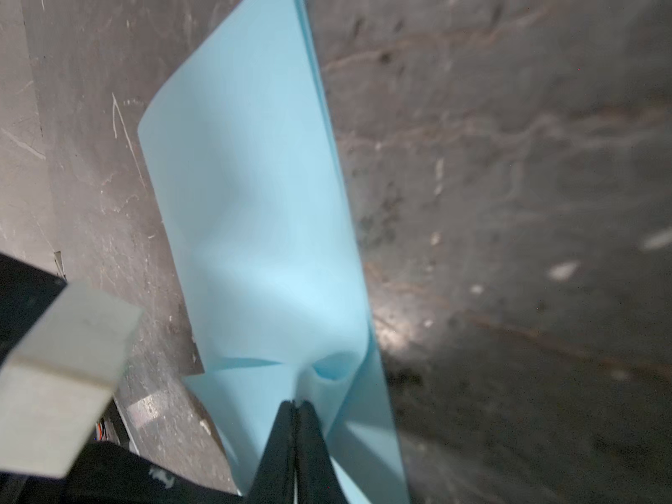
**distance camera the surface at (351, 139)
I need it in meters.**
The depth is 0.069 meters.

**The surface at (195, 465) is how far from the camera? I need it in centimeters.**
That's 17.5 centimeters.

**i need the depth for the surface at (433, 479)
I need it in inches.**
Maybe 2.8 inches.

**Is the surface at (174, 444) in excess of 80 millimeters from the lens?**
yes

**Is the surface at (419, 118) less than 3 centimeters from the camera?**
no

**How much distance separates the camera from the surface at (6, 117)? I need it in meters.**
Approximately 0.374 meters.

